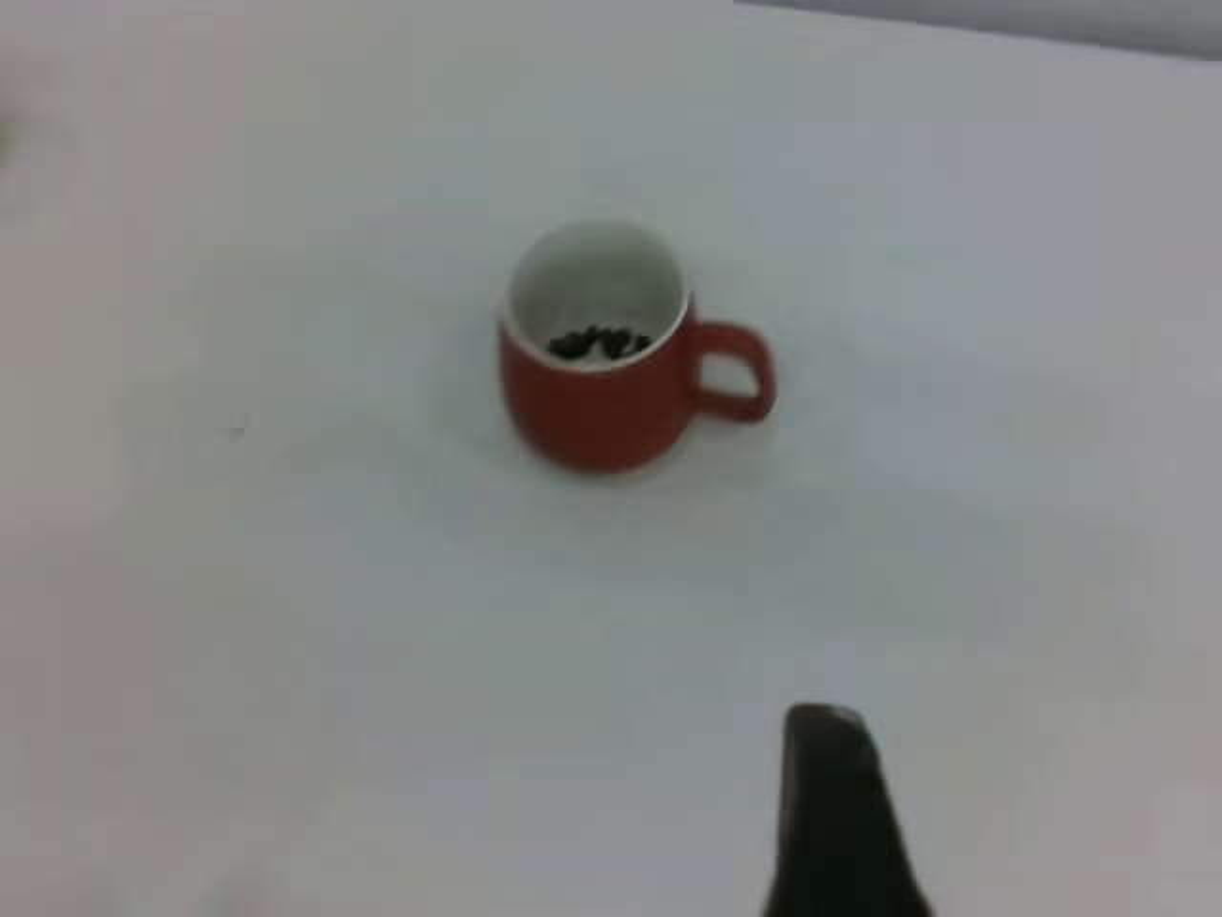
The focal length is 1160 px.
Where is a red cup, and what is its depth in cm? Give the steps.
Position in the image: (596, 392)
Edge pixels: (578, 223), (665, 450)
Span in pixels = √((665 - 578)² + (450 - 223)²) = 243 px
True span ≈ 10.8 cm
Depth = focal length × true span / span in pixels = 1160 × 10.8 / 243 = 51.6 cm
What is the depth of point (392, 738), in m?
0.48
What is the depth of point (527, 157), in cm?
63.3
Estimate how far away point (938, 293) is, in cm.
57.6
